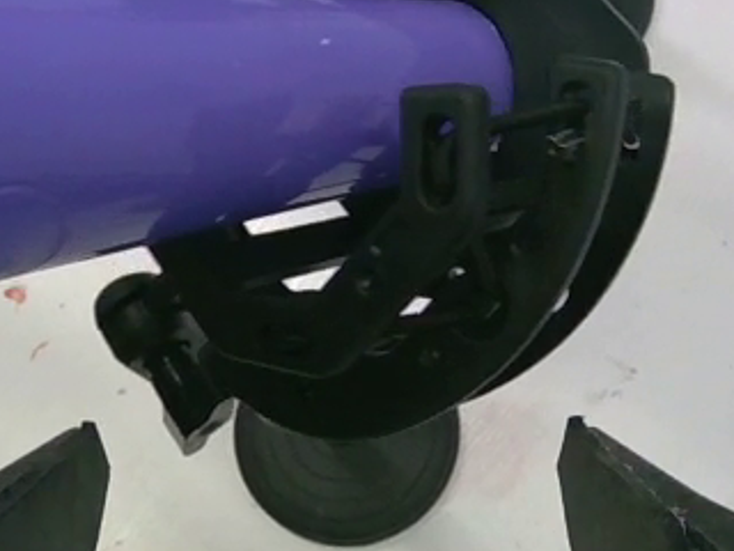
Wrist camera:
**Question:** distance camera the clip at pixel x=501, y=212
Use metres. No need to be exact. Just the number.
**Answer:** 0.12

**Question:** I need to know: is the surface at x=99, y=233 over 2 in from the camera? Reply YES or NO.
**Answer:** YES

